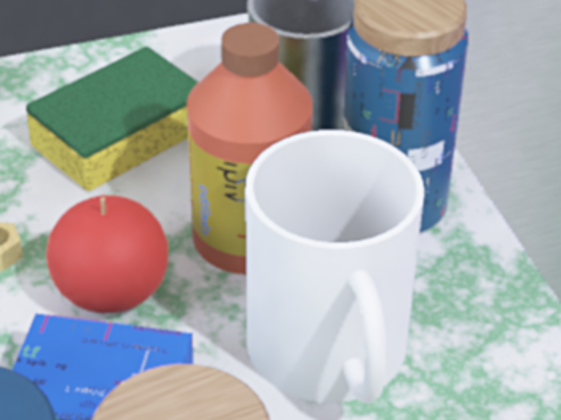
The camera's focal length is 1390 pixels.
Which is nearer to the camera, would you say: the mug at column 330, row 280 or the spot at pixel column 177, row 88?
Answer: The mug at column 330, row 280.
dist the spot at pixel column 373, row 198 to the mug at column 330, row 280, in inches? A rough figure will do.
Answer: 3 inches.
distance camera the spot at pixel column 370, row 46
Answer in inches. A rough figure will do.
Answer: 28 inches.
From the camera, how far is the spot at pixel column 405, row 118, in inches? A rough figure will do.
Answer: 29 inches.
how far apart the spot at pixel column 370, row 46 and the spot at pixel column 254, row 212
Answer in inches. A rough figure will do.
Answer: 5 inches.
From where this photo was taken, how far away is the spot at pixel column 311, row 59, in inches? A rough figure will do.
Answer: 31 inches.
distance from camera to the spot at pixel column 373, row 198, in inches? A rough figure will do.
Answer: 28 inches.
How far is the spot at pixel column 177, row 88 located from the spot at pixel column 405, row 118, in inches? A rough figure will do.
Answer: 7 inches.
